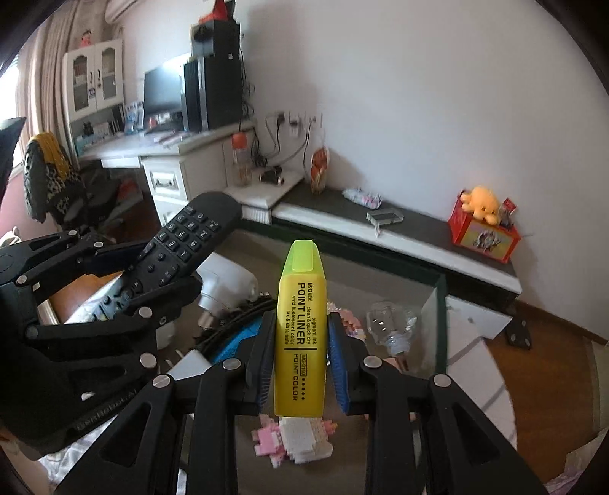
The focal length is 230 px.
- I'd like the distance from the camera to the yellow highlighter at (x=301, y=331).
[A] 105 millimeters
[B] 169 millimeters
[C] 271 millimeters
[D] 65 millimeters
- A
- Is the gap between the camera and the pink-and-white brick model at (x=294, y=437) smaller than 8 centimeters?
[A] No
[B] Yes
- A
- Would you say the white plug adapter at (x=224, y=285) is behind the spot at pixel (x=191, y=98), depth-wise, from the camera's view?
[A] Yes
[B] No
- B
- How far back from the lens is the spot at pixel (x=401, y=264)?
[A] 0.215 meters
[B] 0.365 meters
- A
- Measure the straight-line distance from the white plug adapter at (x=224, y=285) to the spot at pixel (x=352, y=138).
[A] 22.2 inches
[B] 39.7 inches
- B
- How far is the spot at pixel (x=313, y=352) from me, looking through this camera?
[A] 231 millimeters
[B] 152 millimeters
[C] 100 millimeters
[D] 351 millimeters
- C
